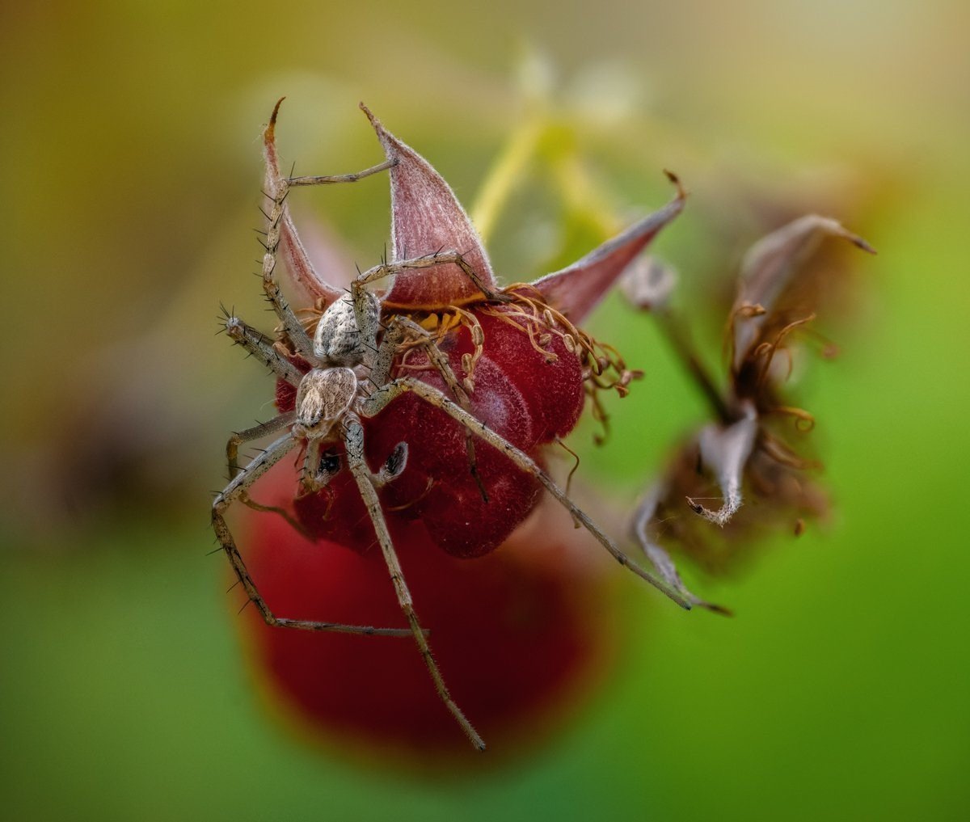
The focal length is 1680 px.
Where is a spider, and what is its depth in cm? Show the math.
Position in the image: (352, 402)
Edges: (275, 189), (483, 747)
Size in pixels = √((483 - 275)² + (747 - 189)²) = 596 px
Real size ≈ 2.2 cm
Depth = focal length × real size / size in pixels = 1680 × 2.2 / 596 = 6.2 cm
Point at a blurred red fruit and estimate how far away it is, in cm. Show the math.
Position in the image: (470, 617)
Edges: (246, 631), (609, 640)
Size in pixels = √((609 - 246)² + (640 - 631)²) = 363 px
Real size ≈ 1.6 cm
Depth = focal length × real size / size in pixels = 1680 × 1.6 / 363 = 7.4 cm
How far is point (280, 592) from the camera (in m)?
0.072
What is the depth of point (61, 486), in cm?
9.8
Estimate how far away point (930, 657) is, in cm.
9.6
